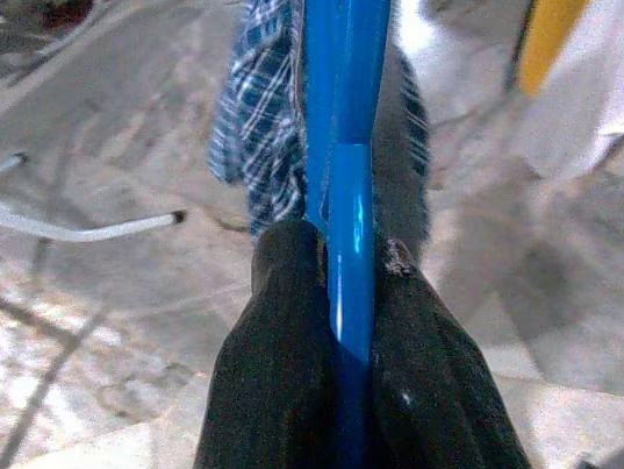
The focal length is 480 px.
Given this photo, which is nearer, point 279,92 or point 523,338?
point 279,92

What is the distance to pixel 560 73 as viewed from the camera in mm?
742

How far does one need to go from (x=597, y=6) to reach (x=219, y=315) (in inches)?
29.32

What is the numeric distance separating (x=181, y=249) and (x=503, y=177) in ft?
2.275

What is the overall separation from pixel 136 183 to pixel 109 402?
48.5 cm

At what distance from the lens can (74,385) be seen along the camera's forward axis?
800 mm

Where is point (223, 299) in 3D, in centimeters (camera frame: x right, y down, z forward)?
(-16.2, 12.0, 87.0)

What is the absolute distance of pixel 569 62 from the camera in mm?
712

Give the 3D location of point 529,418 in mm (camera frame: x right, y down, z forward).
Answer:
(330, 279, 729)

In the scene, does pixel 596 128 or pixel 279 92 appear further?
pixel 596 128

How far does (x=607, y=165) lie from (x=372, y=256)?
1158 millimetres

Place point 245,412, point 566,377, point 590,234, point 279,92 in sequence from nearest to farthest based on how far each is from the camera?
1. point 245,412
2. point 279,92
3. point 566,377
4. point 590,234

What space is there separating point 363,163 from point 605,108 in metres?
0.838

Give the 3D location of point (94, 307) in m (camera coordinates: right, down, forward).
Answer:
(-0.408, 0.138, 0.881)

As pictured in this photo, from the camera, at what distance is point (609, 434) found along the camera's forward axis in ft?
2.328

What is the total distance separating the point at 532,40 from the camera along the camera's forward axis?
0.765 meters

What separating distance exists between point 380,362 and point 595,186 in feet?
3.629

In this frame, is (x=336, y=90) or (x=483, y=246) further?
(x=483, y=246)

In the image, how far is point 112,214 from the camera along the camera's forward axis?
1006 mm

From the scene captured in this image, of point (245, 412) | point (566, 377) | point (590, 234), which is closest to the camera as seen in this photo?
point (245, 412)

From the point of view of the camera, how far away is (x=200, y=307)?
34.03 inches

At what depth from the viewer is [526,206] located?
0.970 m

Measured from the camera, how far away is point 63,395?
793 mm
